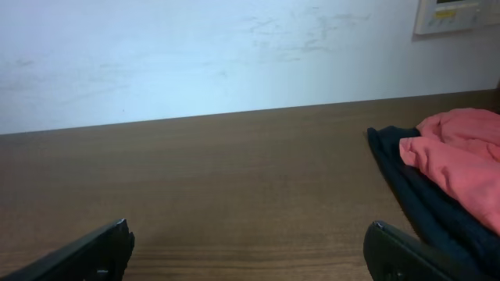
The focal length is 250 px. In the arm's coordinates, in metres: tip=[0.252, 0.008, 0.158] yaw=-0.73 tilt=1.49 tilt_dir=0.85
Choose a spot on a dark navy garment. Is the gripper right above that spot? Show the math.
Dark navy garment: at (448, 229)
Spot straight below the gripper: below the picture
Error right in the picture ≈ 0.195 m
Error up in the picture ≈ 0.121 m
Picture right, in the arm's axes = (cos(yaw), sin(yaw)) = (cos(-0.73), sin(-0.73)) = (0.745, -0.667)
Picture up, in the arm's axes = (-sin(yaw), cos(yaw)) = (0.667, 0.745)
Move = error right * picture right + error up * picture up = 0.195 * (0.745, -0.667) + 0.121 * (0.667, 0.745) = (0.226, -0.040) m
Target = tip + move = (0.252, 0.008) + (0.226, -0.040) = (0.478, -0.032) m
Distance to move = sqrt(0.226^2 + (-0.040)^2) = 0.230 m
Lined up (within 0.02 m)? 0.230 >= 0.02, so no
